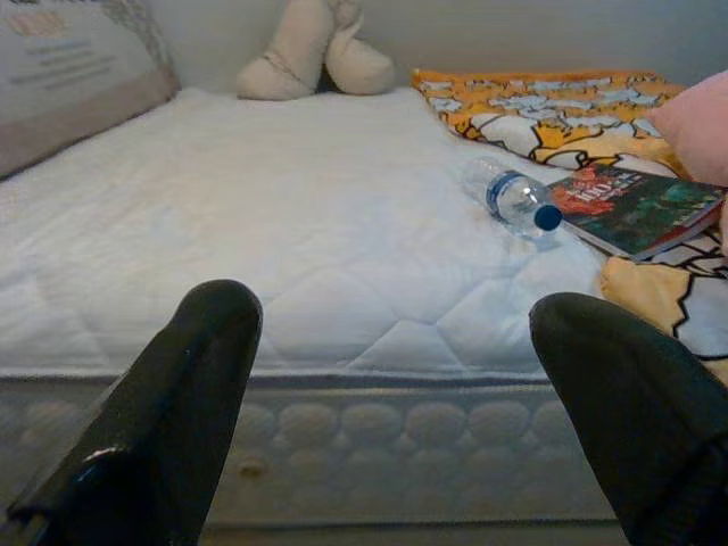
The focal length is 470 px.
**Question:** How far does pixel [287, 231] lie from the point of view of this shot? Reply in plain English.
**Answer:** About 23.1 inches.

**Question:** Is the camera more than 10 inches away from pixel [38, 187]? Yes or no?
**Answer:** yes

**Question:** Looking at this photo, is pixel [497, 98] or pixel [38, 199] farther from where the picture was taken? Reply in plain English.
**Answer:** I think pixel [497, 98].

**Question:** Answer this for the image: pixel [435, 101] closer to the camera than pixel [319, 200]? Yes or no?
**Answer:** no

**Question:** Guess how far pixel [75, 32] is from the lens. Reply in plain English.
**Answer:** Approximately 37.9 inches.

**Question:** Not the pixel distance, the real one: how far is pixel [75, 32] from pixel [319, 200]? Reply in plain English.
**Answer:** Roughly 28.8 inches.

